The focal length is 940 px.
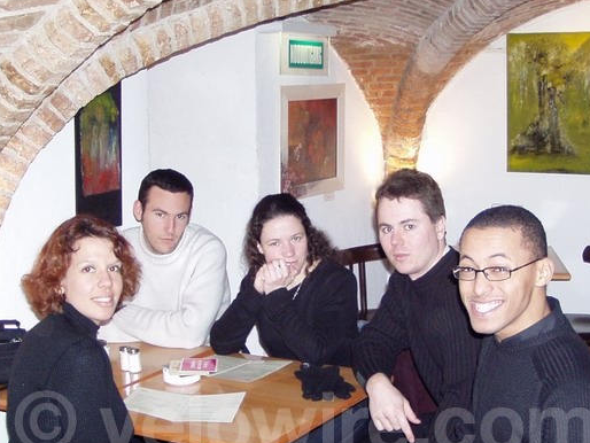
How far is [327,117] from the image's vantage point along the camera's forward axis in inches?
277

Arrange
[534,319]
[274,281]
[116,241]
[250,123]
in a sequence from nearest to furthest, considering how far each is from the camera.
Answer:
[534,319] → [116,241] → [274,281] → [250,123]

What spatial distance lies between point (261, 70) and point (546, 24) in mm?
2637

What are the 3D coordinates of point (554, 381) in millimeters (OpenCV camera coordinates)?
(643, 396, 2310)

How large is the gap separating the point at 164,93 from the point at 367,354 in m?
2.87

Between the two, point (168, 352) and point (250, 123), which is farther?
point (250, 123)

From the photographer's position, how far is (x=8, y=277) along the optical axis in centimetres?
455

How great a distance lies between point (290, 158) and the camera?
21.4ft

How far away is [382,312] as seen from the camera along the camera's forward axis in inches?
148

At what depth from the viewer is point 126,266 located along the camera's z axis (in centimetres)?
340

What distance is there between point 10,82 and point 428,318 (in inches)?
75.1

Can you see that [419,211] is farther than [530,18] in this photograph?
No

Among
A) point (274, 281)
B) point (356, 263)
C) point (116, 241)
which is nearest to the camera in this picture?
point (116, 241)

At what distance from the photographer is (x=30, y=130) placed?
14.3 ft

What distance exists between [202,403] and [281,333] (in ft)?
1.87

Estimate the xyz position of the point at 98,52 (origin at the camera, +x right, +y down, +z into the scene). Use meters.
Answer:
(-0.91, -0.78, 4.44)

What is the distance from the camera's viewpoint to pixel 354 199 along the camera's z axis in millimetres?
7622

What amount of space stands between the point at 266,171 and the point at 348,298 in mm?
2067

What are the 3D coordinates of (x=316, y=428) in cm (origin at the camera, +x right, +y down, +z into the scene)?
(9, 84, 379)

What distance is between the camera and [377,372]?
3660 mm

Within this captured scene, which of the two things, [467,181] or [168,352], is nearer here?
[168,352]

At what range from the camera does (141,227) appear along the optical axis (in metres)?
4.90

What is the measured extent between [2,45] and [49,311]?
1.22 metres
